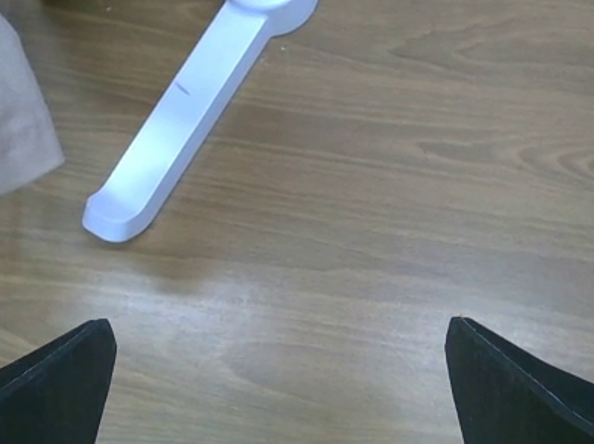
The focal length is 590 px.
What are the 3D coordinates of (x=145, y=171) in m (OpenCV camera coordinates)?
(-0.087, -0.029, 0.341)

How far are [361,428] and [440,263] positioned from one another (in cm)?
10.1

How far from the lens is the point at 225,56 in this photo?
1.166 feet

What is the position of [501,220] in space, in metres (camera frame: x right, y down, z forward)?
(0.116, -0.001, 0.332)

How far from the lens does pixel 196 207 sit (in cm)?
35.3

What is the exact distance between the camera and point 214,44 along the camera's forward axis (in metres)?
0.358

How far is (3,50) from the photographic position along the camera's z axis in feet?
0.741

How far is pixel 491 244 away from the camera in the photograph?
329mm

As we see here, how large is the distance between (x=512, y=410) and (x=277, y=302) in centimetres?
23.8

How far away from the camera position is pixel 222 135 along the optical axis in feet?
1.192

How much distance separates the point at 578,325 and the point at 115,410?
10.22 inches

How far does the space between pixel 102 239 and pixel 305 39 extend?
0.579 ft

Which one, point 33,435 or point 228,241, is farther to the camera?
point 228,241

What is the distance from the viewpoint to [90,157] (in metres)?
0.369

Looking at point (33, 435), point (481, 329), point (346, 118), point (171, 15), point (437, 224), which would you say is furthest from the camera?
point (171, 15)

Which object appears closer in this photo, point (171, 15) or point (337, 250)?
point (337, 250)

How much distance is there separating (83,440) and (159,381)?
208 mm

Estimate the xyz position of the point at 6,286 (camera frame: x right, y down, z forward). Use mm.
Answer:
(-175, 39, 352)

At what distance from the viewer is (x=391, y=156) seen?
349 millimetres

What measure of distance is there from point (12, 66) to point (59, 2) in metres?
0.203

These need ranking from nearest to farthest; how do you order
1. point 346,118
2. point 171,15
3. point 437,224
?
1. point 437,224
2. point 346,118
3. point 171,15

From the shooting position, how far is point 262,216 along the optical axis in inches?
13.66
